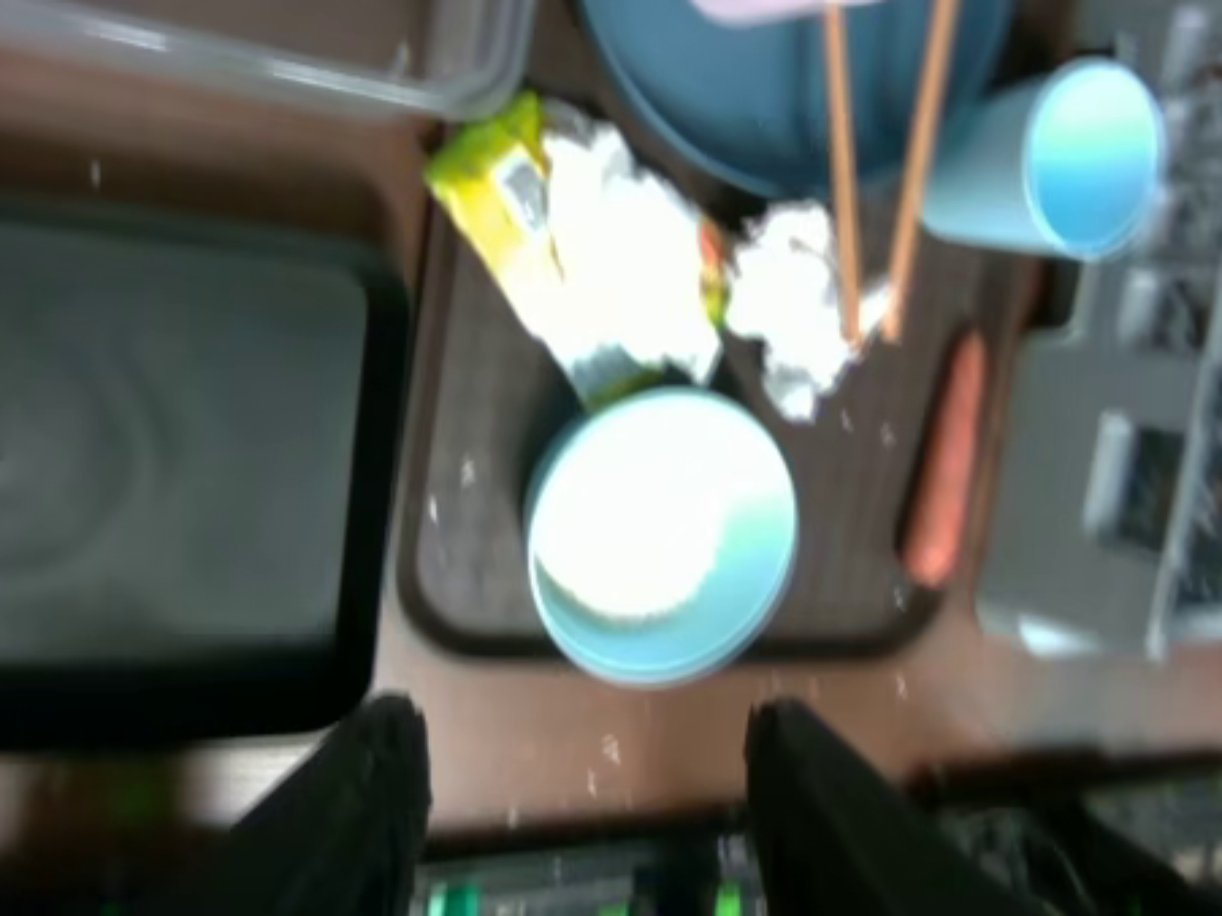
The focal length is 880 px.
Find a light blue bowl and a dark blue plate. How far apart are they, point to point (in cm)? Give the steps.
Light blue bowl: at (676, 432), depth ≈ 37.3 cm
Dark blue plate: at (724, 85), depth ≈ 37.8 cm
Gap across the image ≈ 15.1 cm
Depth gap = 37.8 - 37.3 = 0.5 cm
Straight-line distance = √(gap across the image² + depth gap²) = √(15.1² + 0.5²) = 15.1 cm
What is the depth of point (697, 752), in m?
0.441
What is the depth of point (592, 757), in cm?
41.8
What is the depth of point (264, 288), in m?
0.327
